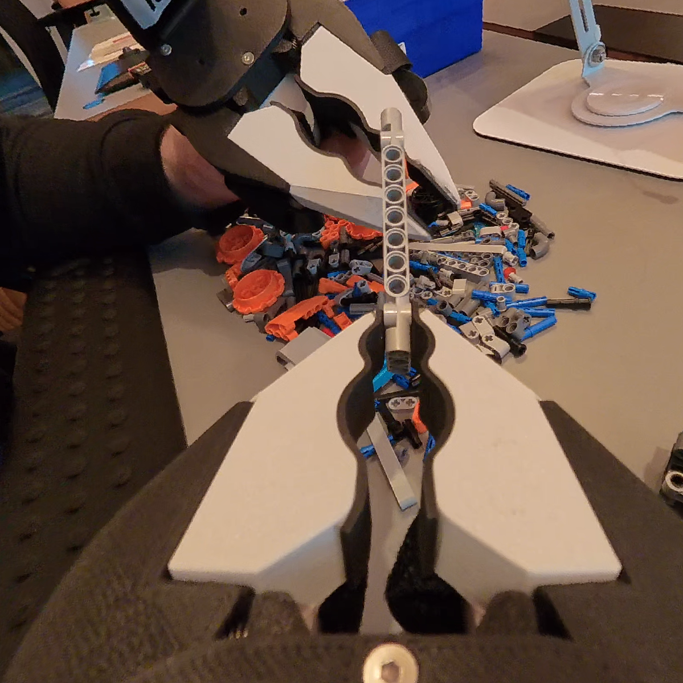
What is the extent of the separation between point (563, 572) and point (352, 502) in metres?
0.03

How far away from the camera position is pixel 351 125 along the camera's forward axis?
0.753ft

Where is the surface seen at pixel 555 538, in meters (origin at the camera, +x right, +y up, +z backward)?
(0.032, -0.029, -0.063)

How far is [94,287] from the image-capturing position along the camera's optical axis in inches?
15.37

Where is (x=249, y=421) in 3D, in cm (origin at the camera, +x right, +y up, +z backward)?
(-1.7, -1.6, -9.1)

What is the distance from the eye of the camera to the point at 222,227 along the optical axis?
0.40m

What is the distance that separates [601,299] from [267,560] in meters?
0.25

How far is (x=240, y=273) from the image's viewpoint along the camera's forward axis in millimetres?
364

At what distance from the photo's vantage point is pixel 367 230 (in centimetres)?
35.1

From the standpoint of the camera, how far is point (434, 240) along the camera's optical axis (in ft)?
1.05

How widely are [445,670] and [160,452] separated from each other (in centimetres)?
23.5

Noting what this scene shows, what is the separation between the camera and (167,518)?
7.3cm

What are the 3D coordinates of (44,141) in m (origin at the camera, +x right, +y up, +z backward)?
(-0.217, 0.148, -0.379)

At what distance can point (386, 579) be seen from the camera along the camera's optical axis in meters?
0.19

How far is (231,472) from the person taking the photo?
0.263 feet

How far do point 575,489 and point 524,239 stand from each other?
260mm
